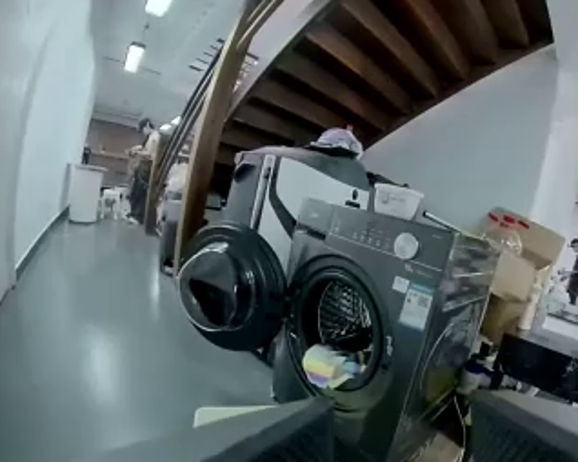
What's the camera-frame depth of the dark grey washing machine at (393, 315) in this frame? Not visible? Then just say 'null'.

0.63 m

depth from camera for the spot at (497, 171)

1.59 m

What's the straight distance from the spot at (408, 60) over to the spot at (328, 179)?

1.22 m

